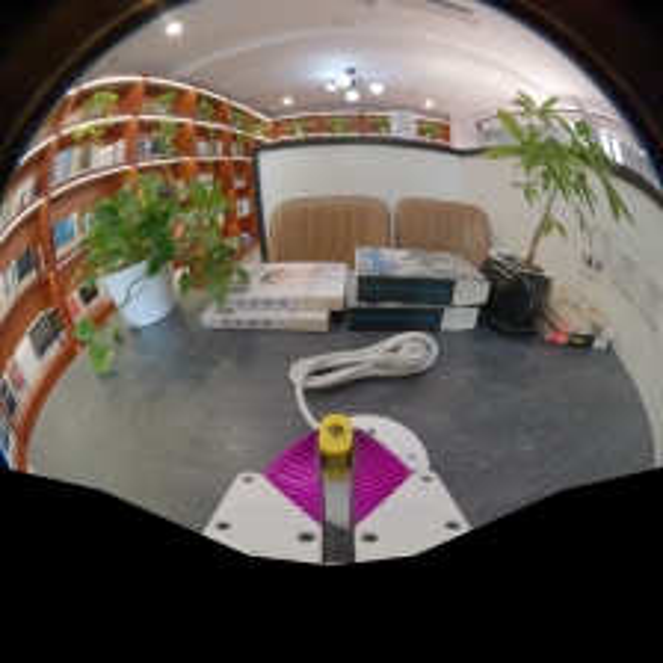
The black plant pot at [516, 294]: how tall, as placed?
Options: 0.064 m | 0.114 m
0.114 m

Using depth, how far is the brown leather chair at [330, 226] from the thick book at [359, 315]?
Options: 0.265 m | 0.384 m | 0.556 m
0.556 m

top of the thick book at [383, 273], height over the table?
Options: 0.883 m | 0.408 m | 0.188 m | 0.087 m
0.087 m

